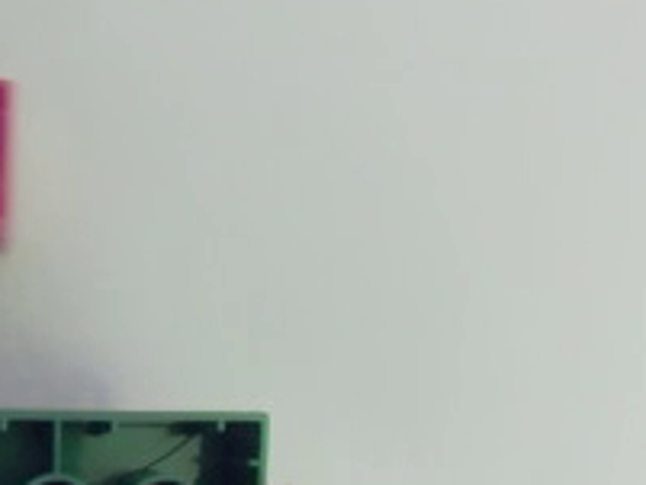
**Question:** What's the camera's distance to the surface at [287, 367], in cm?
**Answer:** 16.1 centimeters

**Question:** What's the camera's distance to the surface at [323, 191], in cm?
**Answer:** 18.0 centimeters

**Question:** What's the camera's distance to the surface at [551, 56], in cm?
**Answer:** 23.9 centimeters

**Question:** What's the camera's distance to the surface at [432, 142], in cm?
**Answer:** 20.1 centimeters

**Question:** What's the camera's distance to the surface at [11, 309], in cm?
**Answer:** 13.9 centimeters

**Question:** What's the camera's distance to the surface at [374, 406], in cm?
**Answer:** 16.8 centimeters

